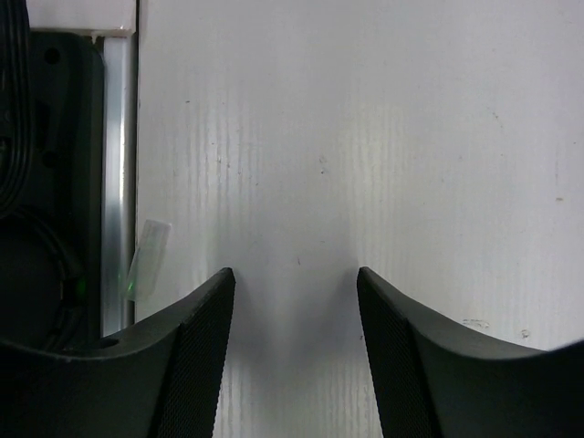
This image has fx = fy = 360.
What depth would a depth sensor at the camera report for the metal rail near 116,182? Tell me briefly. The depth of the metal rail near 116,182 is 14.6 cm.
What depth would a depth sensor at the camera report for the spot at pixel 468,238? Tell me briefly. The depth of the spot at pixel 468,238 is 15.4 cm.
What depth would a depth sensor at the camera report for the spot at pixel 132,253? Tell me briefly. The depth of the spot at pixel 132,253 is 15.0 cm.
